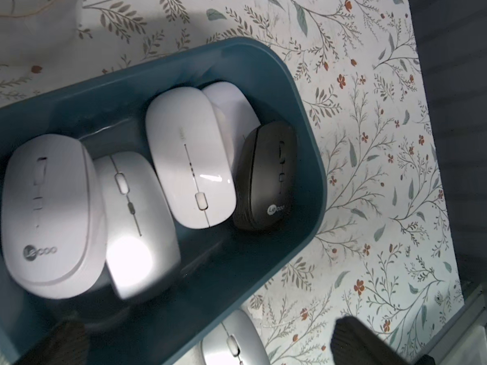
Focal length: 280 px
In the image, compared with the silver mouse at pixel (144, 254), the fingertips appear lower.
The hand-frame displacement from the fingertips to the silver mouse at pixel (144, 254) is 4.4 cm to the left, 5.2 cm down and 9.3 cm forward.
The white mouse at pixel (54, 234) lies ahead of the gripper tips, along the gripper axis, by 6.6 cm.
